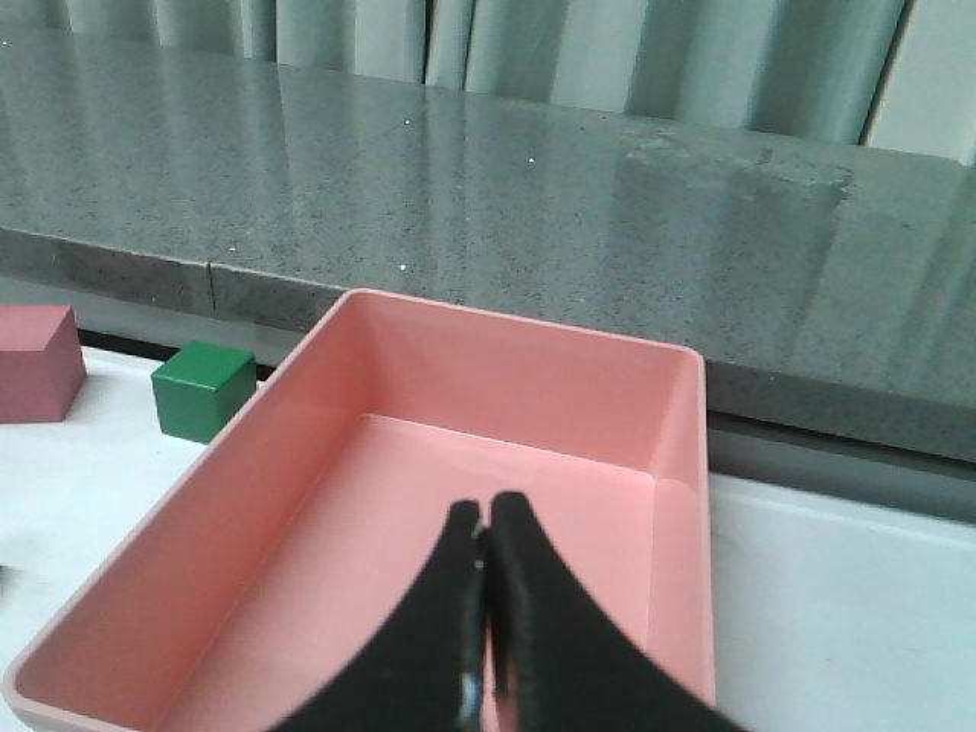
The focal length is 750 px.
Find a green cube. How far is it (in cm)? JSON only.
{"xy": [202, 388], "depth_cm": 49.3}
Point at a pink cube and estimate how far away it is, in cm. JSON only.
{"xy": [41, 366], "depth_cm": 49.9}
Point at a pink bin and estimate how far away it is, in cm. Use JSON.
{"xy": [412, 404], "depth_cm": 54.2}
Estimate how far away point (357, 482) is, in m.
0.489
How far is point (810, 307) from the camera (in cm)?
57.0
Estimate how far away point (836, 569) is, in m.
0.470
